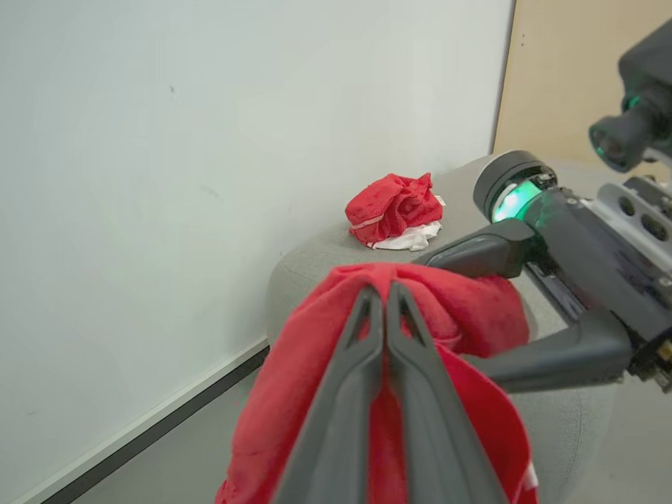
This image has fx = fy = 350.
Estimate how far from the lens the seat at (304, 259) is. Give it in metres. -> 0.624 m
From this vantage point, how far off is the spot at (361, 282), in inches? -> 3.9 in
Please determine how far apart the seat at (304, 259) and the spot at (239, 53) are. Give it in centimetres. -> 36.8 cm
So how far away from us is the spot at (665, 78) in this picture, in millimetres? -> 79 mm
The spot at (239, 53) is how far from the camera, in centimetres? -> 62.2 cm
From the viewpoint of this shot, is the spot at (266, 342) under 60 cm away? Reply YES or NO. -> NO
